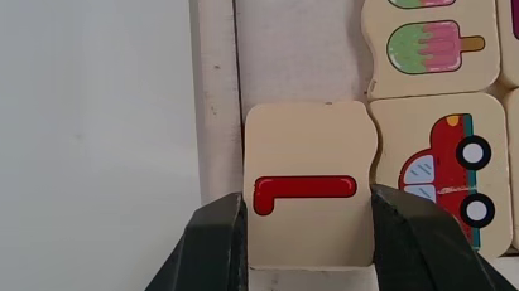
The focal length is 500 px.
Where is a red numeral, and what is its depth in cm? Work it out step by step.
Pixel: (310, 184)
Edge pixels: (254, 196), (353, 192)
Apparent span = √((353 - 254)² + (196 - 192)²) = 99 px
Actual span ≈ 2.0 cm
Distance = focal length × actual span / apparent span = 500 × 2.0 / 99 = 10.1 cm
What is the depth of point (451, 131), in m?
0.11
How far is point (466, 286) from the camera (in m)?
0.07
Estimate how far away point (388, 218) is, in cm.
8.9
